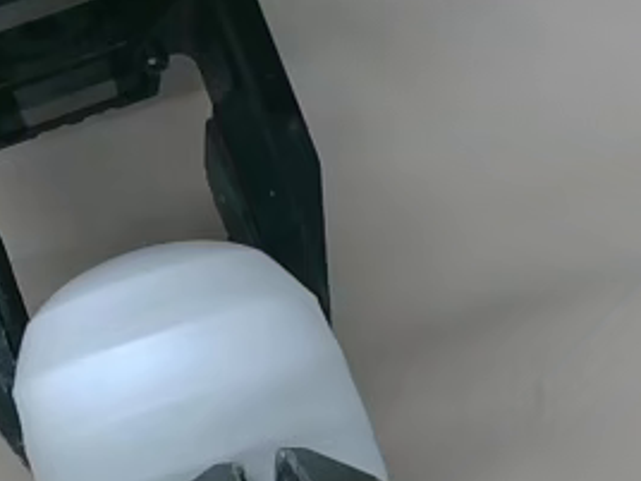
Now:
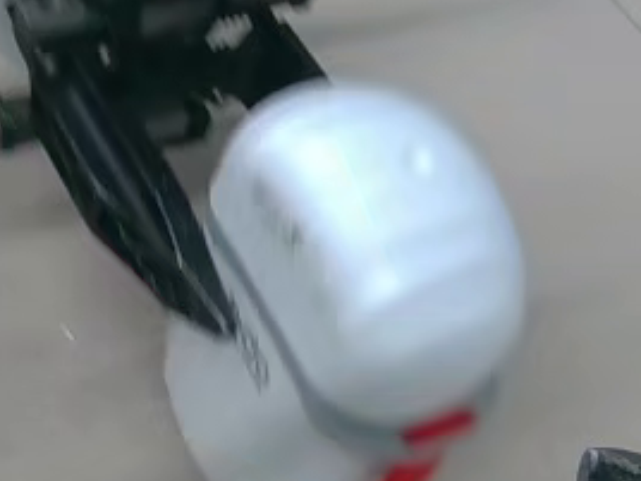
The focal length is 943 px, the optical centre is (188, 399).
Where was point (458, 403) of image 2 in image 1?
moved
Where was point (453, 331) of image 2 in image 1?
moved
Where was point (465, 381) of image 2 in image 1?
moved
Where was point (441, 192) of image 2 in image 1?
moved
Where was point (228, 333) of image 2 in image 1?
moved
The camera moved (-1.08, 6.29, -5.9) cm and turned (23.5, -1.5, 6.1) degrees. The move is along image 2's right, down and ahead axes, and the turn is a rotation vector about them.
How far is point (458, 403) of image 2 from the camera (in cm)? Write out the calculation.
Match in image 1: it moved, so can't triangulate
Estimated depth ≈ 17.2 cm
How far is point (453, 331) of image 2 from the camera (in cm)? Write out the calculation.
Match in image 1: it moved, so can't triangulate
Estimated depth ≈ 16.2 cm
